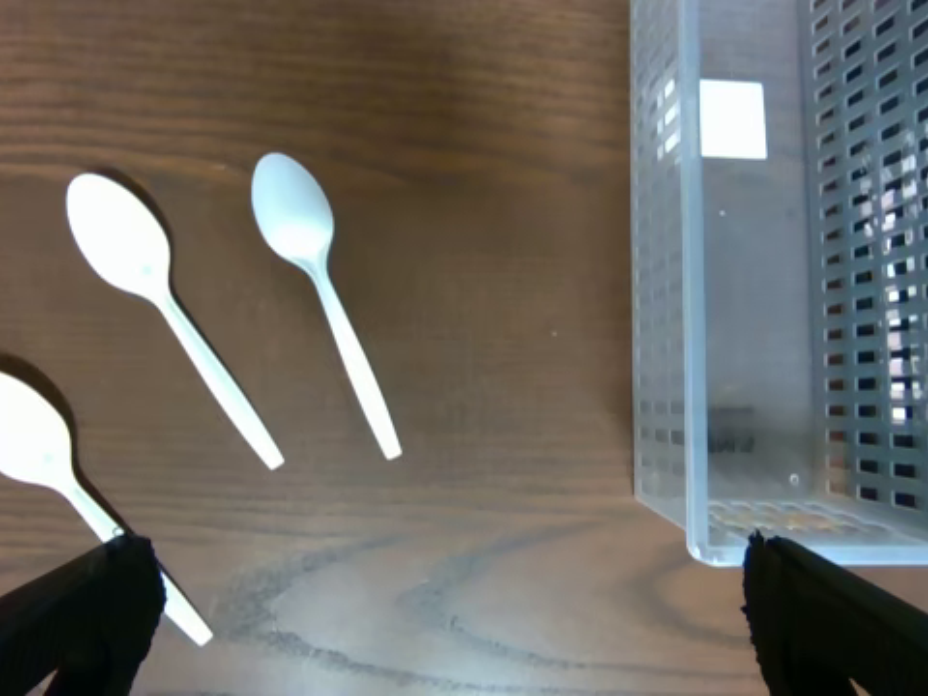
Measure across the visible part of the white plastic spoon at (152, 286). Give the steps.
True size ~ 17.0 cm
Opposite edges: (80, 177), (274, 468)
Apparent size = sqrt((274 - 80)**2 + (468 - 177)**2) = 350 px
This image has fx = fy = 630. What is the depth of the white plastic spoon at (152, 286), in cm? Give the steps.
Distance = focal length * true size / apparent size = 630 * 17.0 / 350 = 30.6 cm
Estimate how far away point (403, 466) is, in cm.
31.8
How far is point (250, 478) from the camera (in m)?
0.31
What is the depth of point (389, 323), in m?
0.32
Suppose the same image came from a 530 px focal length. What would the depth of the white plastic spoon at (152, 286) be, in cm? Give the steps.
Distance = focal length * true size / apparent size = 530 * 17.0 / 350 = 25.7 cm
